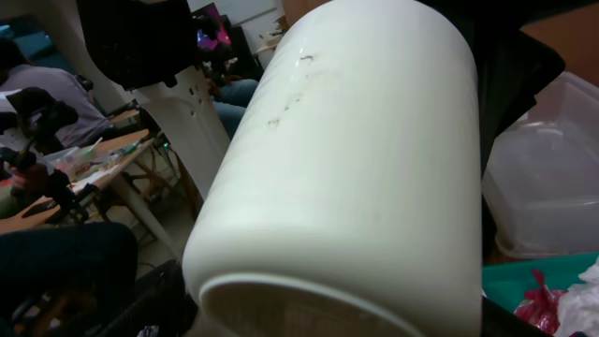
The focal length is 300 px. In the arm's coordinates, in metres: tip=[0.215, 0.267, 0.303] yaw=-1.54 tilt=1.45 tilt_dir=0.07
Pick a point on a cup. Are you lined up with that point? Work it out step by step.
Cup: at (346, 159)
Going straight down, the gripper lands at: (296, 278)
Gap right in the picture ≈ 0.024 m
Gap up in the picture ≈ -0.019 m, after correcting for the viewing angle (in raw pixels, the point is above the landing spot)
Picture right, in the arm's axes = (cos(yaw), sin(yaw)) = (cos(-1.54), sin(-1.54)) = (0.031, -1.000)
Picture up, in the arm's axes = (-sin(yaw), cos(yaw)) = (1.000, 0.031)
Move = gap right × picture right + gap up × picture up = 0.024 × (0.031, -1.000) + (-0.019) × (1.000, 0.031) = (-0.018, -0.025) m
Target = tip + move = (0.215, 0.267) + (-0.018, -0.025) = (0.197, 0.242) m
Length of the move = √((-0.018)² + (-0.025)²) = 0.031 m
Lined up (within 0.02 m)? 0.031 ≥ 0.02, so no
